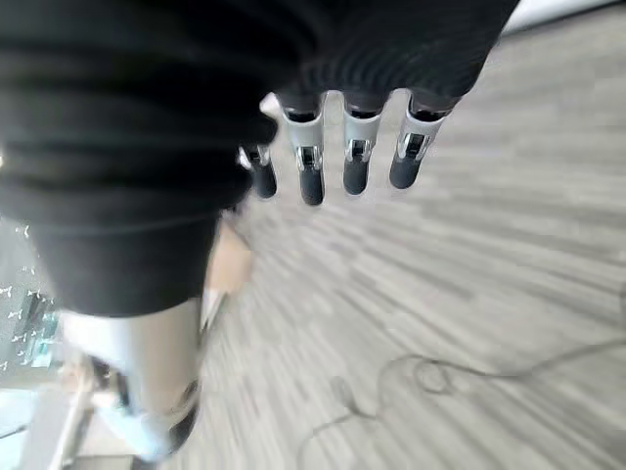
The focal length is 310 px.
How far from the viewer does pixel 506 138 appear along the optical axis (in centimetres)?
83.6

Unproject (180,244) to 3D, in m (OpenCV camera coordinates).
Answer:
(-0.035, -0.002, 0.093)

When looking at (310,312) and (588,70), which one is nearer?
(588,70)

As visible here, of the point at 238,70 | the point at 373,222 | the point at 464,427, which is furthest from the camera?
the point at 373,222

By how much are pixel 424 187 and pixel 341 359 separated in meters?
0.648

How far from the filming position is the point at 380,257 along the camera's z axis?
3.559 feet

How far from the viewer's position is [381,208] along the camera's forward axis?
1156 mm

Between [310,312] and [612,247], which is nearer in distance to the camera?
[612,247]

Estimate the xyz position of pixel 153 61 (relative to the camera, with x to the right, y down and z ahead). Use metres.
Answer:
(-0.025, -0.032, 0.054)

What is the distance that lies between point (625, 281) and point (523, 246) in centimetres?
18.9

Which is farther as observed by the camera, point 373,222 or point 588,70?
point 373,222

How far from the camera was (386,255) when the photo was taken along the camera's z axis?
1058 mm

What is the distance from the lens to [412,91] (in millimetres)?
73

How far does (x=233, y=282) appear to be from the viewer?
2.211 m

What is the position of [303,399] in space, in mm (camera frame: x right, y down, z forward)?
(26, 579, 1203)

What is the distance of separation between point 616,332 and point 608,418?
0.148m

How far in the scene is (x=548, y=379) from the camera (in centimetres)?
60.9

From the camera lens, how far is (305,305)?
1.378 meters

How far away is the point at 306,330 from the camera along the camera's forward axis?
4.313ft

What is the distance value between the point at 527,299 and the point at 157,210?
0.816 metres

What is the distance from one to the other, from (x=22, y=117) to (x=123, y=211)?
25 millimetres

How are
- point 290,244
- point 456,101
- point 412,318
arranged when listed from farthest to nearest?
point 290,244, point 412,318, point 456,101

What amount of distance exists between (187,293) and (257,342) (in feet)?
5.355
